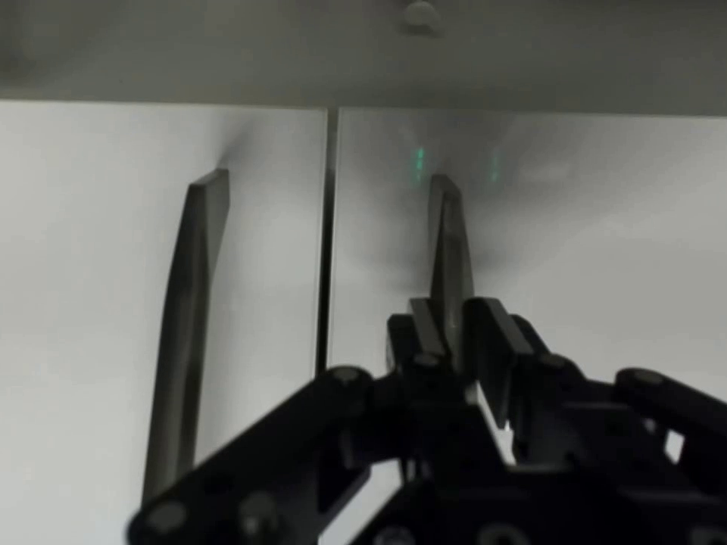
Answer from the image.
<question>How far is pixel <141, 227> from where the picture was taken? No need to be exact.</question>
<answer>21cm</answer>
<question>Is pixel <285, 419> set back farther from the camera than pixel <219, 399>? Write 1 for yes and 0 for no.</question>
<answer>0</answer>
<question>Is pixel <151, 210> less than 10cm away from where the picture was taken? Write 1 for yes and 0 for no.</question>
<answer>0</answer>
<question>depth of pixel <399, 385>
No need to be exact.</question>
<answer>13cm</answer>
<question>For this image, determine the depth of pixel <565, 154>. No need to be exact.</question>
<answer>22cm</answer>
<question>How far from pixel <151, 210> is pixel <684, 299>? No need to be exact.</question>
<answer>21cm</answer>
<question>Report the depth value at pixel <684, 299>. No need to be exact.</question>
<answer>22cm</answer>
